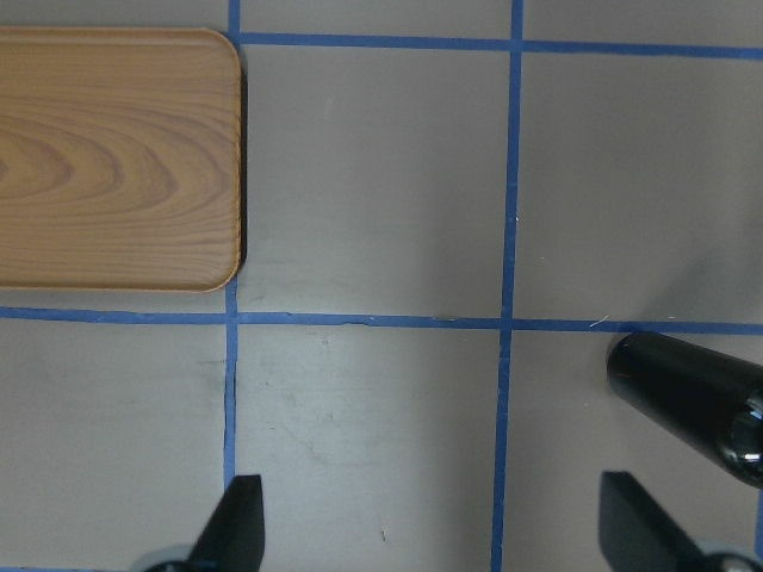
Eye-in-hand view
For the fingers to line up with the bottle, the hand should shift 0.184 m to the right.
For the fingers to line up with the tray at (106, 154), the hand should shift 0.251 m to the left.
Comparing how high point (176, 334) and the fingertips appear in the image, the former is higher.
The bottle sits 0.360 m from the camera.
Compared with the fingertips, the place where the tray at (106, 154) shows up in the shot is higher.
